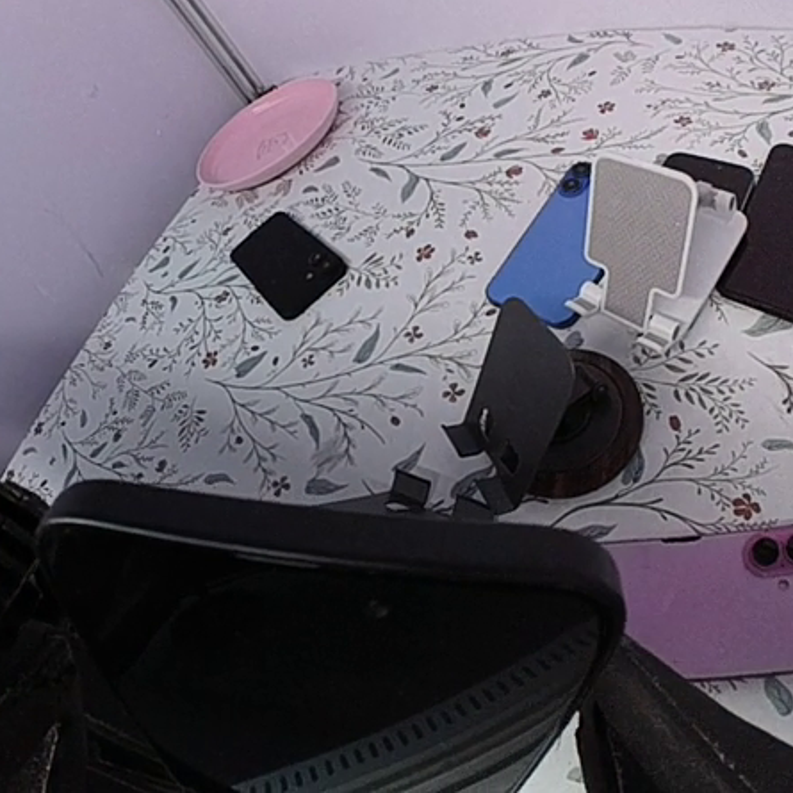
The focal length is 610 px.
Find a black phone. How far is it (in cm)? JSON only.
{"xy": [293, 268], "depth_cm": 53.3}
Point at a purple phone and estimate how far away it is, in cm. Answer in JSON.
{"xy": [729, 604], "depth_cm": 22.0}
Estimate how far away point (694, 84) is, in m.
0.41
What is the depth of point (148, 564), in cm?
6.2
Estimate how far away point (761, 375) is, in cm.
27.5
